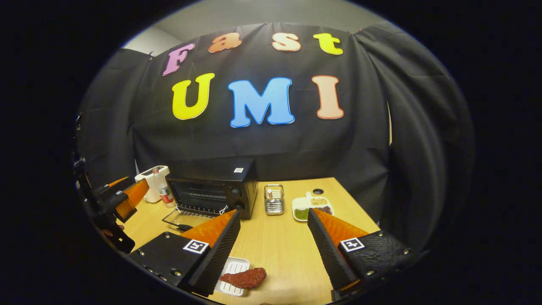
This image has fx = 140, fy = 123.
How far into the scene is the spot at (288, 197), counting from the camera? 0.574 m
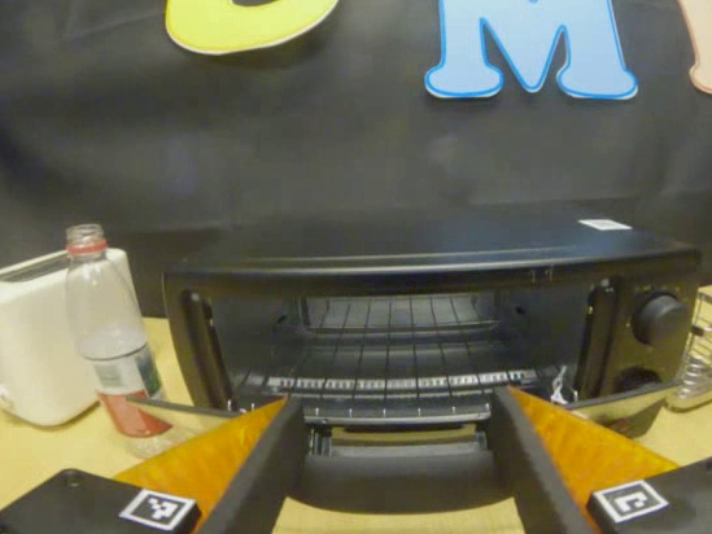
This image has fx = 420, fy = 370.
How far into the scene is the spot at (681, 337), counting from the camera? 0.221 m
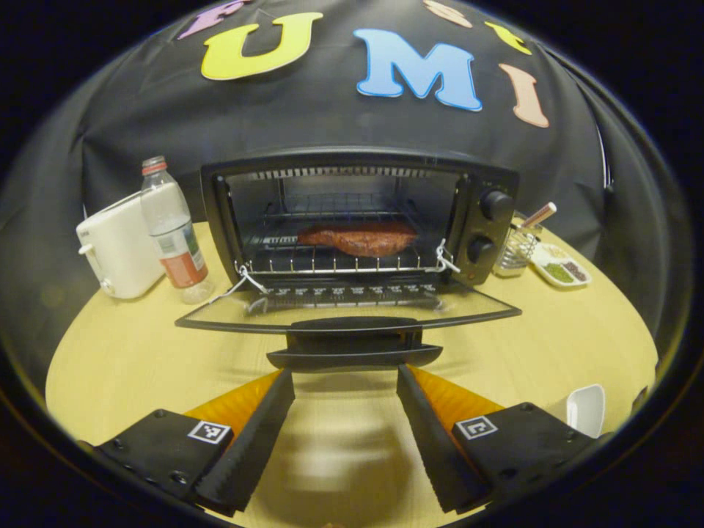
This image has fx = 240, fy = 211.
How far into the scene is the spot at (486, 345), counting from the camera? 0.236 m
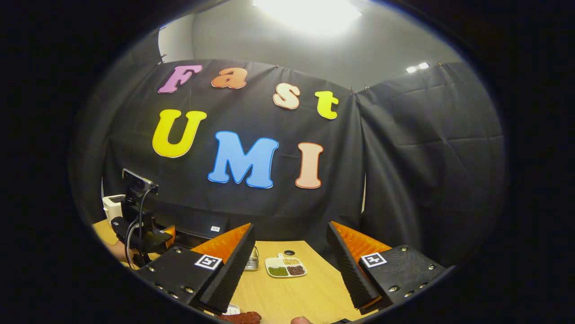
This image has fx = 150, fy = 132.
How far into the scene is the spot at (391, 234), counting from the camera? 0.577 m
